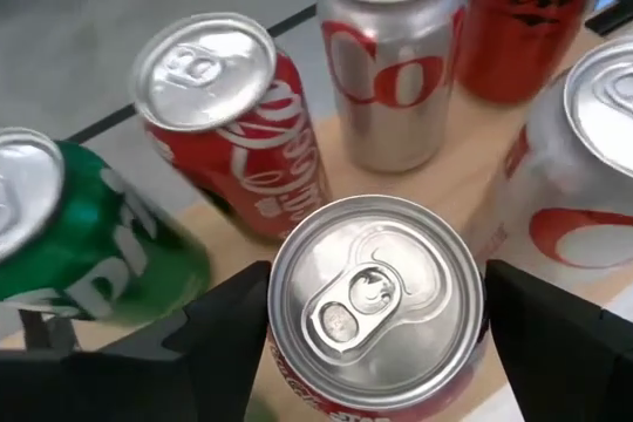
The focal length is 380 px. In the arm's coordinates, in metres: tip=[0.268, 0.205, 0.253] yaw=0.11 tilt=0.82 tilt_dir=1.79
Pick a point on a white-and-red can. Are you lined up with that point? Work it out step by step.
White-and-red can: pixel (616, 154)
Spot straight below the gripper: (360, 281)
Offset right in the image: about 0.071 m
Offset up in the image: about 0.029 m
Image right, in the arm's axes = (cos(yaw), sin(yaw)) = (cos(0.11), sin(0.11)) = (0.994, 0.110)
Image up, in the arm's axes = (-sin(yaw), cos(yaw)) = (-0.110, 0.994)
Move = offset right * image right + offset up * image up = 0.071 * (0.994, 0.110) + 0.029 * (-0.110, 0.994) = (0.067, 0.037) m
New position = tip + move = (0.268, 0.205) + (0.067, 0.037) = (0.335, 0.242) m
Distance to move = sqrt(0.067^2 + 0.037^2) = 0.077 m
Lined up (within 0.02 m)? 0.077 >= 0.02, so no
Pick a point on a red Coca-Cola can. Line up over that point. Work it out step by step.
Red Coca-Cola can: pixel (375, 298)
Spot straight below the gripper: (360, 281)
Offset right in the image: about 0.003 m
Offset up in the image: about -0.008 m
Image right, in the arm's axes = (cos(yaw), sin(yaw)) = (cos(0.11), sin(0.11)) = (0.994, 0.110)
Image up, in the arm's axes = (-sin(yaw), cos(yaw)) = (-0.110, 0.994)
Move = offset right * image right + offset up * image up = 0.003 * (0.994, 0.110) + (-0.008) * (-0.110, 0.994) = (0.004, -0.008) m
New position = tip + move = (0.268, 0.205) + (0.004, -0.008) = (0.272, 0.197) m
Distance to move = sqrt(0.004^2 + (-0.008)^2) = 0.009 m
Lined up already (within 0.02 m)? 0.009 < 0.02, so yes
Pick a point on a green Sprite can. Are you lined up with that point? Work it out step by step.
Green Sprite can: pixel (77, 258)
Spot straight below the gripper: (360, 281)
Offset right in the image: about -0.102 m
Offset up in the image: about 0.015 m
Image right, in the arm's axes = (cos(yaw), sin(yaw)) = (cos(0.11), sin(0.11)) = (0.994, 0.110)
Image up, in the arm's axes = (-sin(yaw), cos(yaw)) = (-0.110, 0.994)
Move = offset right * image right + offset up * image up = -0.102 * (0.994, 0.110) + 0.015 * (-0.110, 0.994) = (-0.103, 0.004) m
New position = tip + move = (0.268, 0.205) + (-0.103, 0.004) = (0.165, 0.209) m
Distance to move = sqrt((-0.103)^2 + 0.004^2) = 0.103 m
Lined up (within 0.02 m)? 0.103 >= 0.02, so no
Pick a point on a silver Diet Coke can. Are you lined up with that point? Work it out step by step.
Silver Diet Coke can: pixel (393, 82)
Spot straight below the gripper: (360, 281)
Offset right in the image: about 0.016 m
Offset up in the image: about 0.094 m
Image right, in the arm's axes = (cos(yaw), sin(yaw)) = (cos(0.11), sin(0.11)) = (0.994, 0.110)
Image up, in the arm's axes = (-sin(yaw), cos(yaw)) = (-0.110, 0.994)
Move = offset right * image right + offset up * image up = 0.016 * (0.994, 0.110) + 0.094 * (-0.110, 0.994) = (0.006, 0.095) m
New position = tip + move = (0.268, 0.205) + (0.006, 0.095) = (0.274, 0.300) m
Distance to move = sqrt(0.006^2 + 0.095^2) = 0.095 m
Lined up (within 0.02 m)? 0.095 >= 0.02, so no
